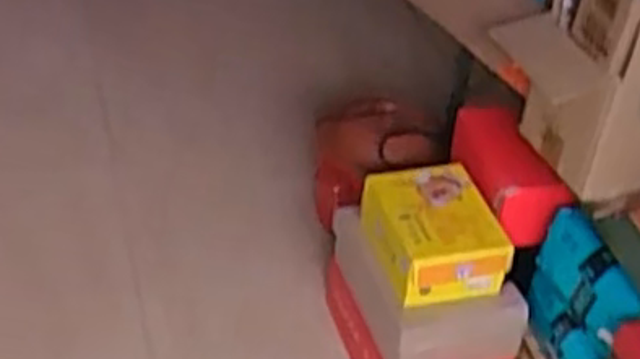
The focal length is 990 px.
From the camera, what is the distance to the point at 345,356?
156.8 centimetres

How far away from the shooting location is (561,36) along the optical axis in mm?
1223

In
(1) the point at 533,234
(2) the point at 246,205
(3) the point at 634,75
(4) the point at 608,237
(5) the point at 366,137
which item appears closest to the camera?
(3) the point at 634,75

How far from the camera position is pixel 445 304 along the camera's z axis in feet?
4.483

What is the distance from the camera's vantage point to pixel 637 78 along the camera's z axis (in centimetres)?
113.5

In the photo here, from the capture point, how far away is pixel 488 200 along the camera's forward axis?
143.2cm

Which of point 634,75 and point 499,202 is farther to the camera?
point 499,202

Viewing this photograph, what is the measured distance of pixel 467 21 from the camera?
1362mm

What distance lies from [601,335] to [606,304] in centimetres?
4.5

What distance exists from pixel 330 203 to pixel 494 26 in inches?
19.28

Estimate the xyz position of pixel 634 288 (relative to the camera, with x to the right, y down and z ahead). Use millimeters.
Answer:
(388, 134, 1211)

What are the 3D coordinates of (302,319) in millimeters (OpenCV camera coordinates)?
(-29, 238, 1685)

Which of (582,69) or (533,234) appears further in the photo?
(533,234)

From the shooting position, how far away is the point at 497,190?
1411 millimetres

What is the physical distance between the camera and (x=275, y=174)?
1.827 meters

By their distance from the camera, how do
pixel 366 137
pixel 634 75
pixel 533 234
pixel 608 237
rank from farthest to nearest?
pixel 366 137 → pixel 533 234 → pixel 608 237 → pixel 634 75

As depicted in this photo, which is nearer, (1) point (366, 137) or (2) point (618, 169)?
(2) point (618, 169)

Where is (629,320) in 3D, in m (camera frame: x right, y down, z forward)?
(0.383, 0.175, 1.213)

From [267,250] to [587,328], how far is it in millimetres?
677

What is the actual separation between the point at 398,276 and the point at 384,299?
0.042m

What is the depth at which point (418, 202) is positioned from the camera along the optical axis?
140.8cm

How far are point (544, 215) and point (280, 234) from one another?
0.561 meters

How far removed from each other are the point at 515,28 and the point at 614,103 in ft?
0.562
